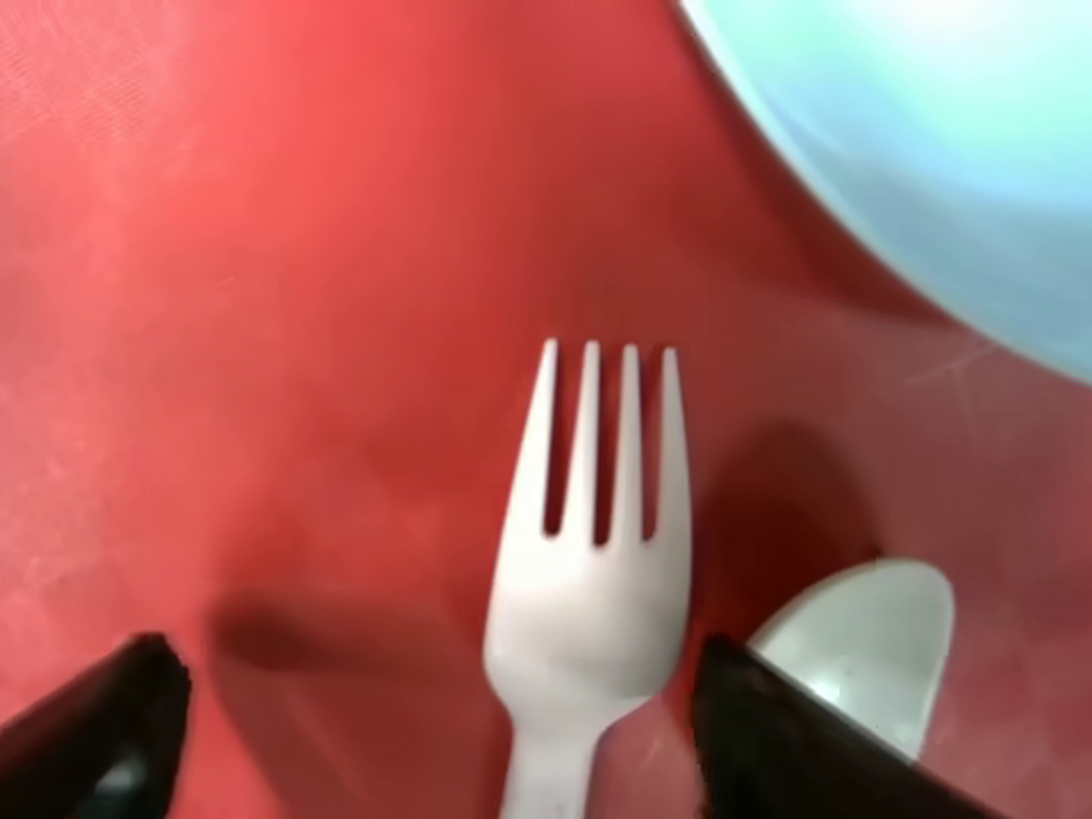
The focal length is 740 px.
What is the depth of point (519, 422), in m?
0.099
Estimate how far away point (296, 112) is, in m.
0.086
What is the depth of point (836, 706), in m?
0.100
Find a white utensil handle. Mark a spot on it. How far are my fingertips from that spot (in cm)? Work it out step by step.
Where the fingertips would meet: at (433, 673), depth: about 9.5 cm
White utensil handle: at (547, 781), depth: about 11.1 cm
Ahead = object depth - fingertip depth = 11.1 - 9.5 = 1.6 cm
Right of the fingertips: about 1.7 cm
Down from the fingertips: about 2.2 cm
Distance = sqrt(ahead^2 + right^2 + down^2) = sqrt(1.6^2 + 1.7^2 + 2.2^2) = 3.2 cm
